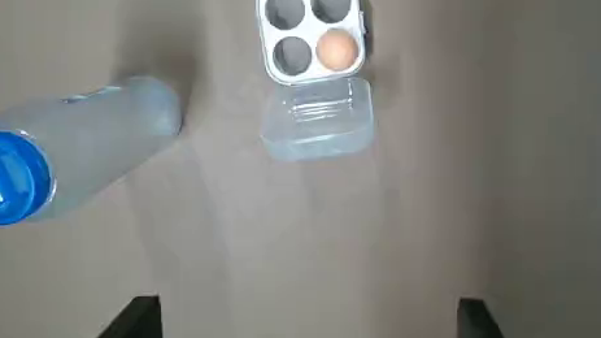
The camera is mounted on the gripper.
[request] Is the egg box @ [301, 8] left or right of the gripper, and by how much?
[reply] Maybe 3.7 centimetres left.
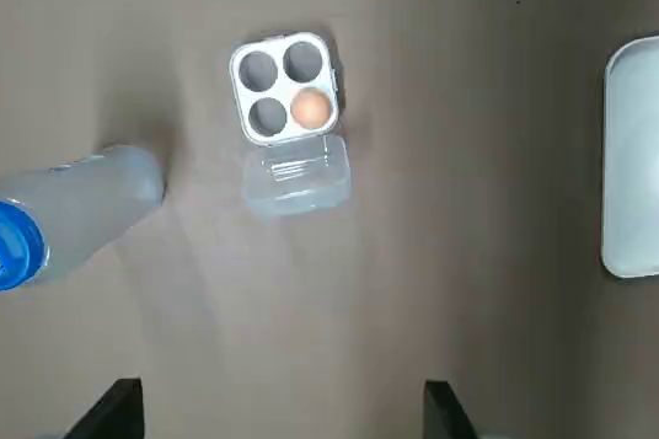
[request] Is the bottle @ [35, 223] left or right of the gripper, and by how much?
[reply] Maybe 19.0 centimetres left.
